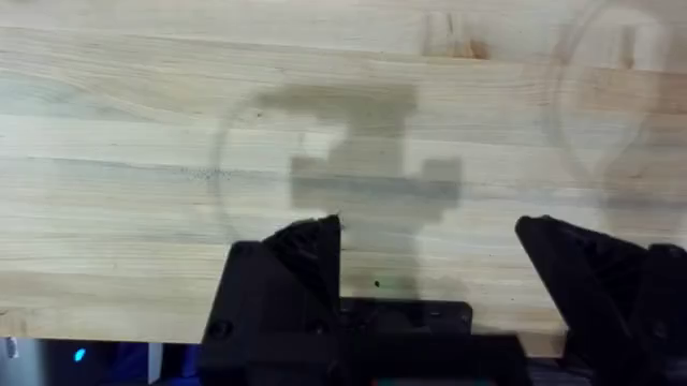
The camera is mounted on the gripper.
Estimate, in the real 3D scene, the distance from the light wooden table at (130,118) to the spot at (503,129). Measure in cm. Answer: 42.2 cm
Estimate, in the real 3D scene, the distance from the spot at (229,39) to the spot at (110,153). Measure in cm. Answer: 18.8 cm
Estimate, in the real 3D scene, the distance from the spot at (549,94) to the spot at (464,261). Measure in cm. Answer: 21.4 cm
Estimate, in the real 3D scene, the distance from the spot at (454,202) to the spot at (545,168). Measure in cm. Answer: 11.2 cm
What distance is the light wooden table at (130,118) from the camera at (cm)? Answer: 43.8 cm
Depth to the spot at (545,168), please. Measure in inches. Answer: 18.0 in
